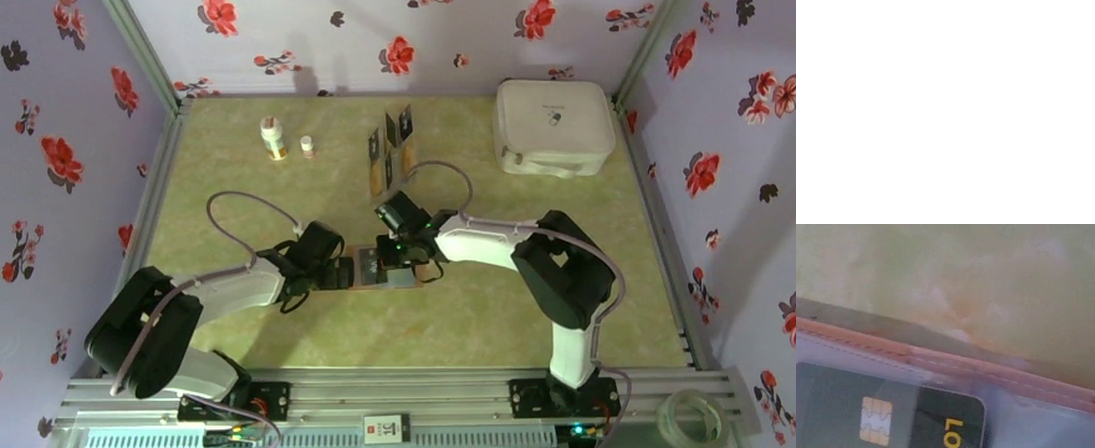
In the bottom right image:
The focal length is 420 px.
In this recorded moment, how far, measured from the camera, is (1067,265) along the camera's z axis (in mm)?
95

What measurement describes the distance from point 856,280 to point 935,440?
48 mm

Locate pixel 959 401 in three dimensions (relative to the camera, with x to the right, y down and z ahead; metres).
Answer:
(0.003, 0.016, 0.100)

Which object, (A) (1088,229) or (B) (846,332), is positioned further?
(B) (846,332)

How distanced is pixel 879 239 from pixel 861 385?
0.125 ft

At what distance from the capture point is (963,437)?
0.10 m

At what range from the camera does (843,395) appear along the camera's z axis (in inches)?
4.41

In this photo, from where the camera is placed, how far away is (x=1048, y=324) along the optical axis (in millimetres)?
96

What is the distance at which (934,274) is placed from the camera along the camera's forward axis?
4.21 inches

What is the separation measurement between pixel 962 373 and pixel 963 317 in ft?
0.04

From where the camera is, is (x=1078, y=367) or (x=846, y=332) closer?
(x=1078, y=367)

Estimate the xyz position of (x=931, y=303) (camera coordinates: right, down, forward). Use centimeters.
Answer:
(-0.3, -0.8, 10.8)

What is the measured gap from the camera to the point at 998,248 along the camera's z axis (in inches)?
3.97

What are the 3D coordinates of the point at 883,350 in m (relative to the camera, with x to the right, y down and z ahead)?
(-0.016, 0.004, 0.109)

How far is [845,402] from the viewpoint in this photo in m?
0.11

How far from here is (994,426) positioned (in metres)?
0.10

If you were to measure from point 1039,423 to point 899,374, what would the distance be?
3.6 cm

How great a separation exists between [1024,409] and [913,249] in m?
0.05

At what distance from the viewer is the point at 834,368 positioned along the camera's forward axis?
0.11m
